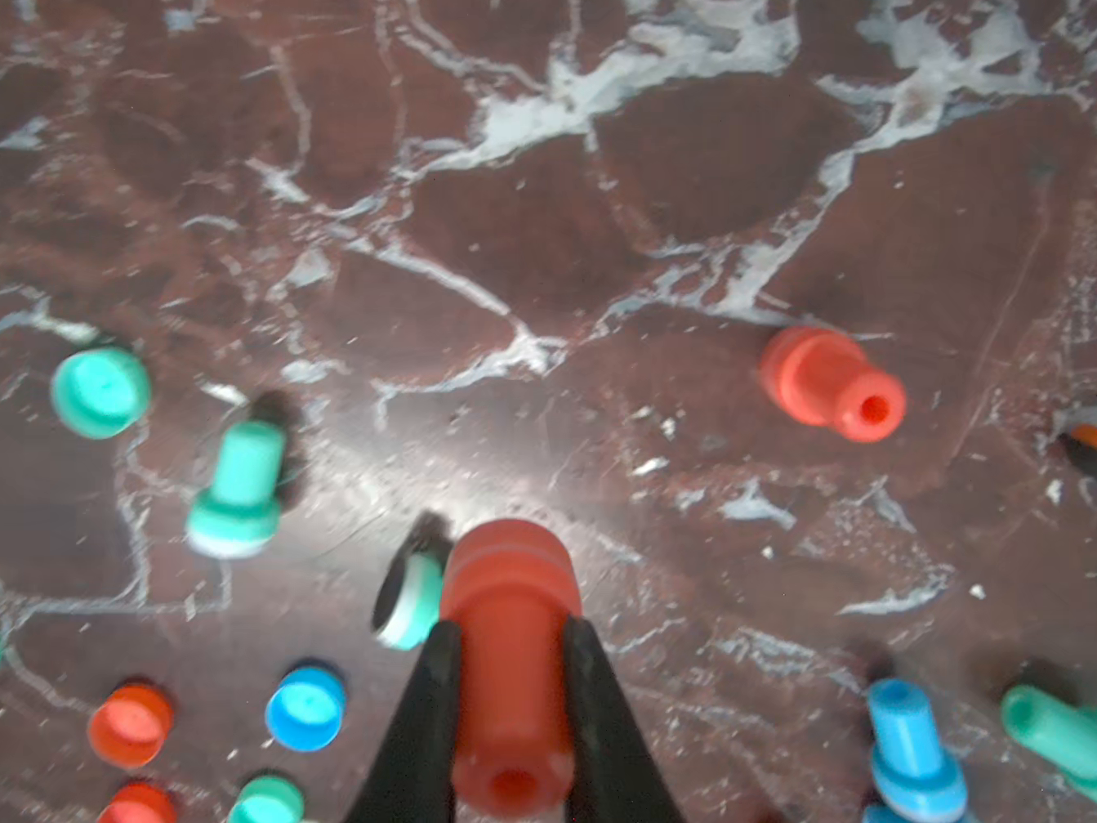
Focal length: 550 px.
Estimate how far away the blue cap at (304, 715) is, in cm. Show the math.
Real size ≈ 3.0 cm
Edge pixels: (284, 745), (333, 673)
Size in pixels = √((333 − 284)² + (745 − 673)²) = 87 px
Depth = focal length × real size ÷ size in pixels = 550 × 3.0 ÷ 87 = 19.0 cm
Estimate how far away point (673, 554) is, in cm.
19.2
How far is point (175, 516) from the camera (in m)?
0.193
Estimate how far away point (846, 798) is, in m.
0.211
